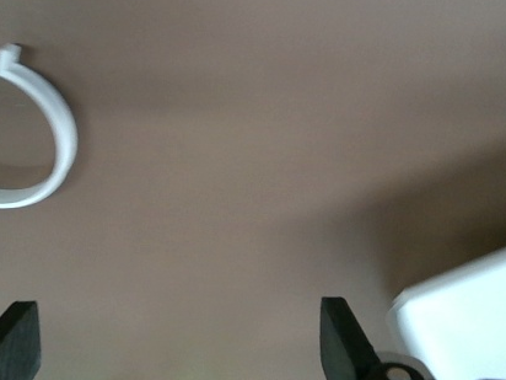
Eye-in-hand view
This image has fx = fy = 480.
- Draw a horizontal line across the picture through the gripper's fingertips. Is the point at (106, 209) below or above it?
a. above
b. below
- a
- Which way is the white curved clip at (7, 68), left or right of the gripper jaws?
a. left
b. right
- a
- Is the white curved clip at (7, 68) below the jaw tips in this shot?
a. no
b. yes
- a
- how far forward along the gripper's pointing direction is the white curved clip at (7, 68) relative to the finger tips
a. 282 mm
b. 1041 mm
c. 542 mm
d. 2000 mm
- a
